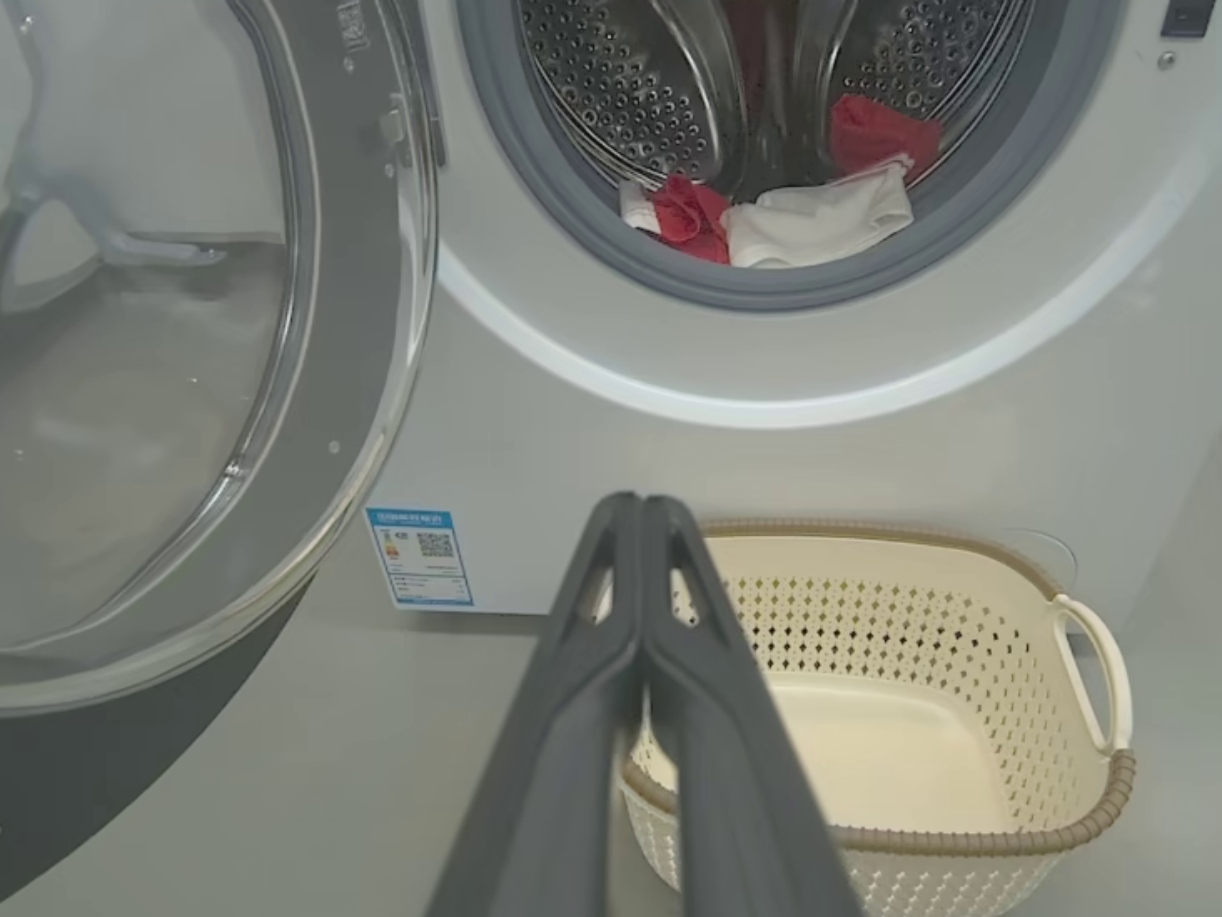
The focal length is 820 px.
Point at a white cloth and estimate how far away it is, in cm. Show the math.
Position in the image: (802, 226)
Edge pixels: (730, 245), (907, 196)
Size in the image = √((907 - 730)² + (245 - 196)²) = 184 px
True size ≈ 10.7 cm
Distance = focal length × true size / size in the image = 820 × 10.7 / 184 = 47.7 cm
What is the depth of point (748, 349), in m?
0.53
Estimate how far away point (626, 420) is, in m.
0.57
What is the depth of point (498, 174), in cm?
48.3
